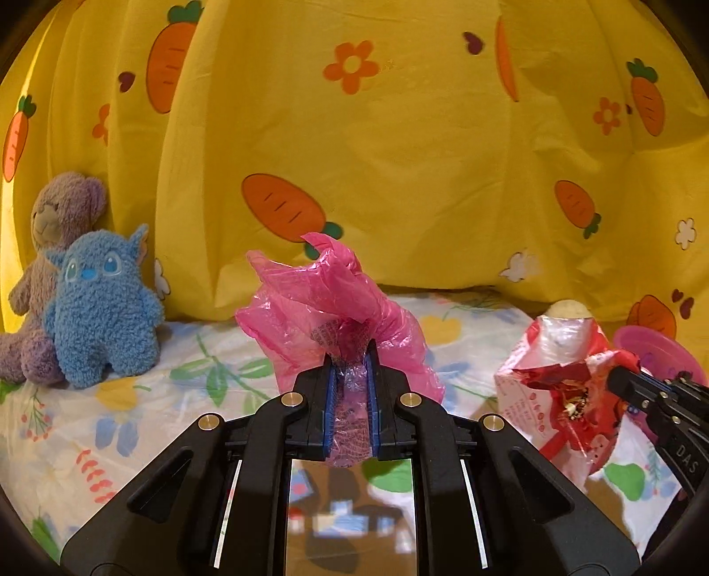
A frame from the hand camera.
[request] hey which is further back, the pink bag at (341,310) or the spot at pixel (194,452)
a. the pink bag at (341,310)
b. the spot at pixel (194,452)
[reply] a.
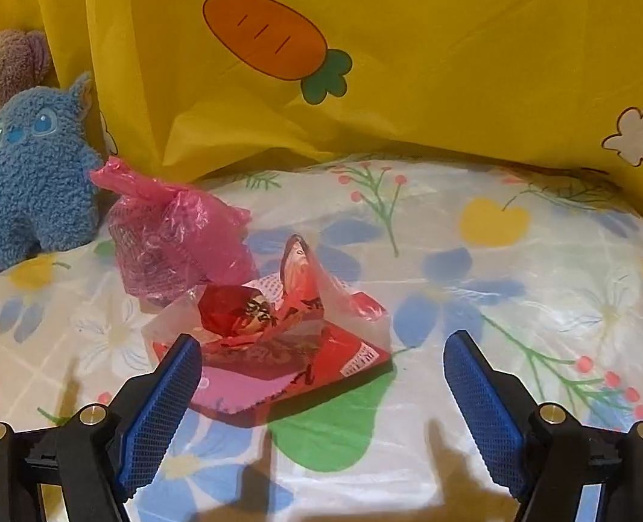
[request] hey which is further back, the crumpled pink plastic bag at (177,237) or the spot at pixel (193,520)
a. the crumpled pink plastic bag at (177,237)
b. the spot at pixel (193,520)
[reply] a.
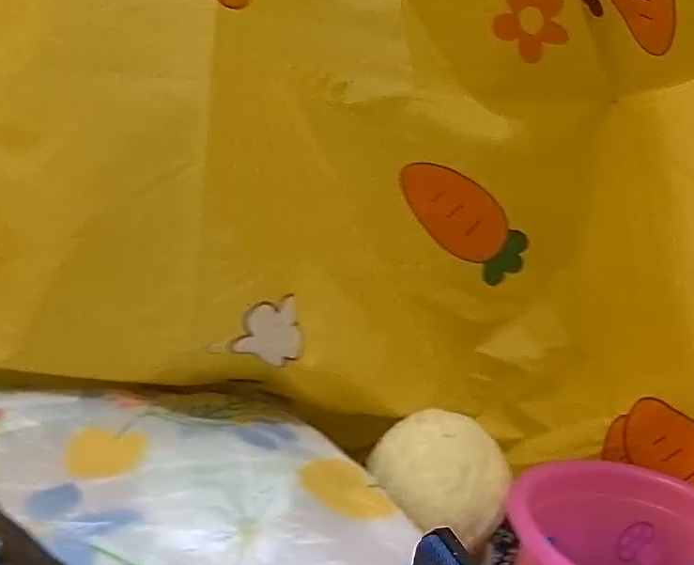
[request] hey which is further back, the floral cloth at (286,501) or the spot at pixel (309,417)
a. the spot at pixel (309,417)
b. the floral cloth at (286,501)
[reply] a.
